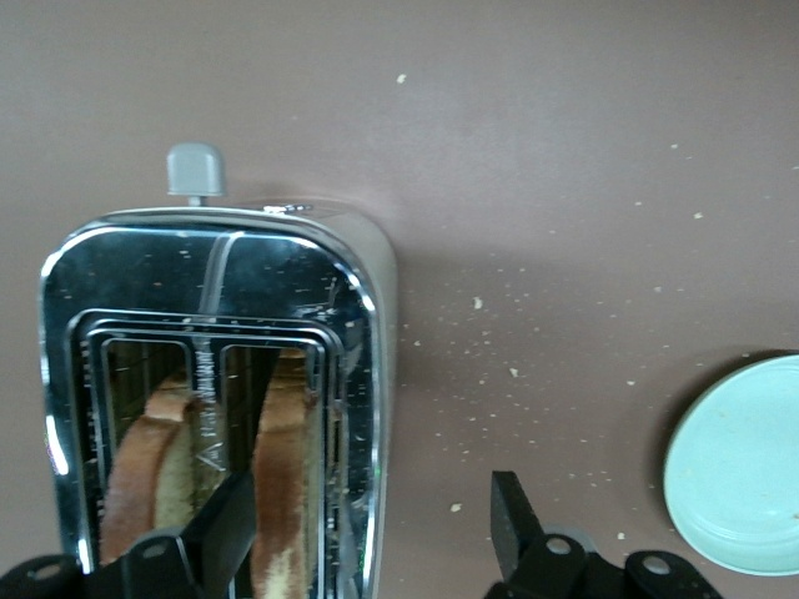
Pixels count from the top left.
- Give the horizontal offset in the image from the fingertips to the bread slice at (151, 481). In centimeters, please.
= left: 8.4
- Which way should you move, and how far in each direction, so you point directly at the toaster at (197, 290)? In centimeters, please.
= left: 7.4, then up: 6.5
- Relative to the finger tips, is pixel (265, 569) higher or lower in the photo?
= lower
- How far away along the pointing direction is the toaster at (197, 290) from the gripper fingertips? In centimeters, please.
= 3.9
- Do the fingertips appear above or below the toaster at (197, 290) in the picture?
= below
